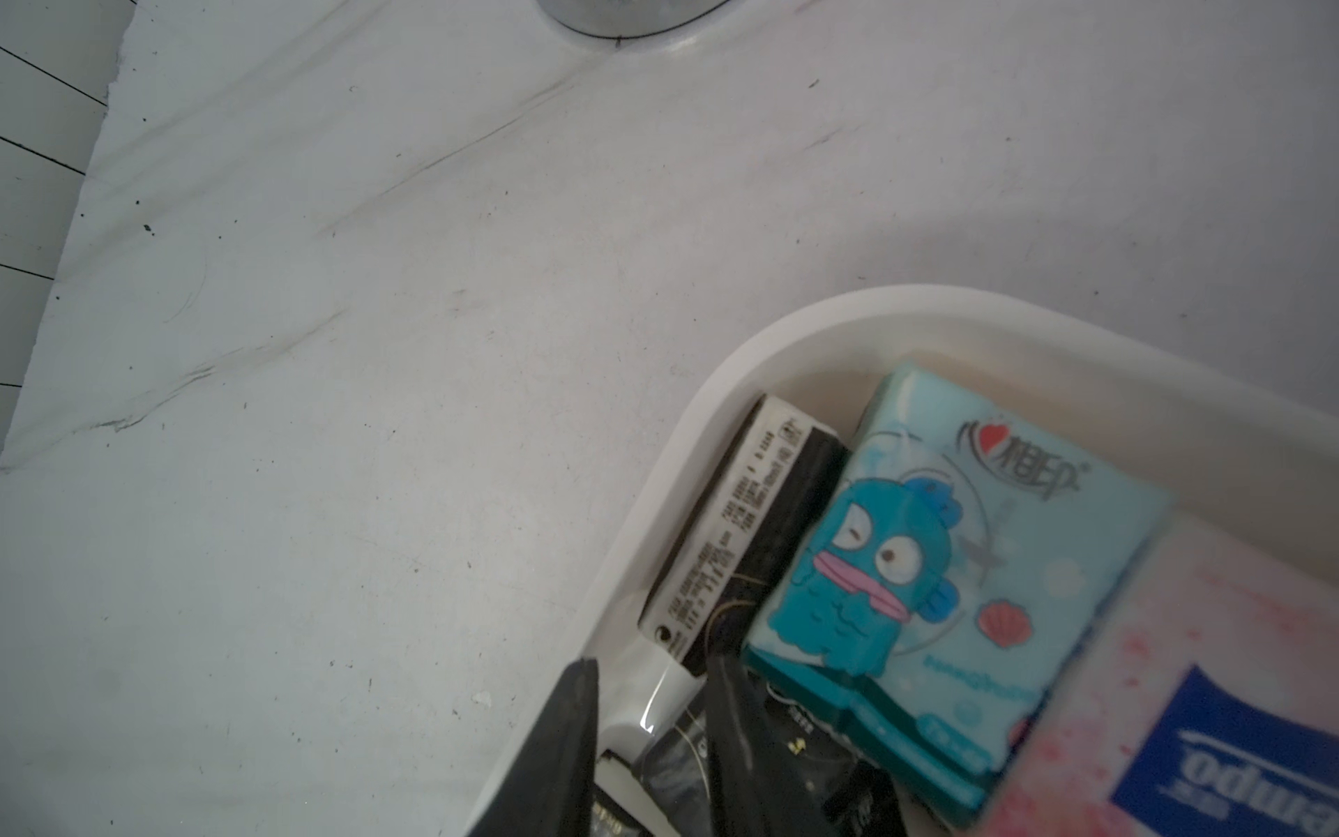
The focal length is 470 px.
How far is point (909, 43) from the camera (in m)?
0.166
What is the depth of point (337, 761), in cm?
20.4
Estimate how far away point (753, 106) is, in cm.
18.2
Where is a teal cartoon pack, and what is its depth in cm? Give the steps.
Location: (978, 536)
Edges: (844, 735), (1035, 428)
Apparent span = sqrt((1035 - 844)^2 + (735 - 428)^2) = 362 px
True span: about 7.1 cm
Distance = focal length * true span / apparent span = 470 * 7.1 / 362 = 9.2 cm
